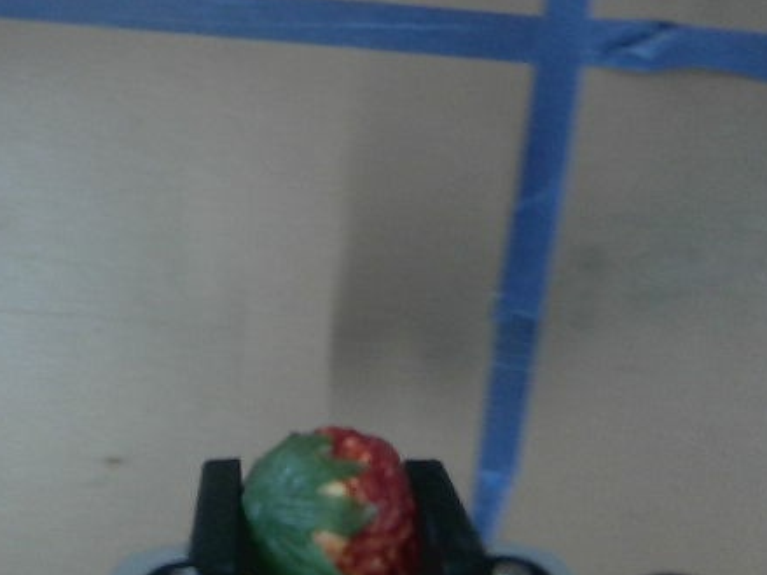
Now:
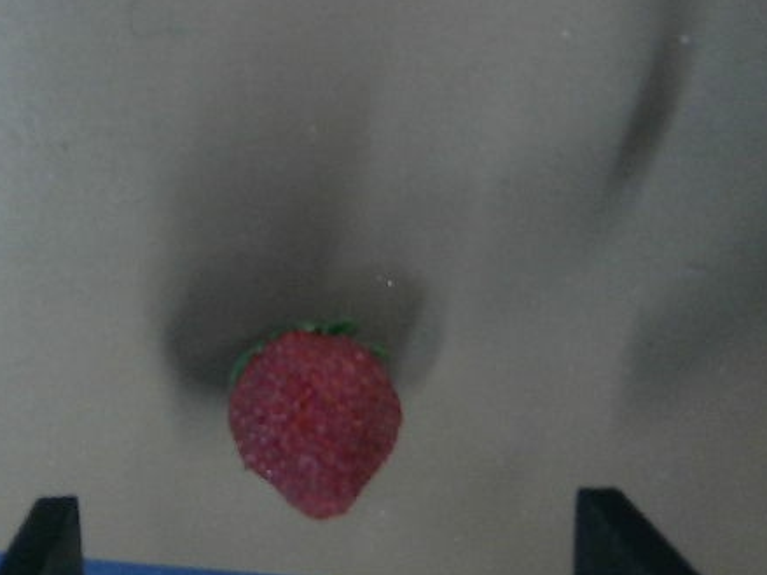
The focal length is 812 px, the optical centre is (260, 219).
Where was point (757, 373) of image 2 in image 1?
out of view
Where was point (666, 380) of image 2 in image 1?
out of view
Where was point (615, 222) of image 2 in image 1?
out of view
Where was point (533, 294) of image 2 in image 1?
out of view
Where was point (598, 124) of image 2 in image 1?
out of view
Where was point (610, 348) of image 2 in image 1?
out of view
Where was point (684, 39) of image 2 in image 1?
out of view
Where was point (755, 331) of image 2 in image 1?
out of view
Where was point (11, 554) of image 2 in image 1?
on the gripper
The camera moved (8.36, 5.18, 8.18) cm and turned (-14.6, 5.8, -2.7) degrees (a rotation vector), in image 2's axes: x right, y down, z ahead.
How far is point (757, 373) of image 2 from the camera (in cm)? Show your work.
Same point in image 1: out of view, so can't triangulate
Depth by eye ≈ 16.7 cm
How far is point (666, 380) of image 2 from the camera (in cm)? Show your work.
Same point in image 1: out of view, so can't triangulate
Depth by eye ≈ 16.7 cm
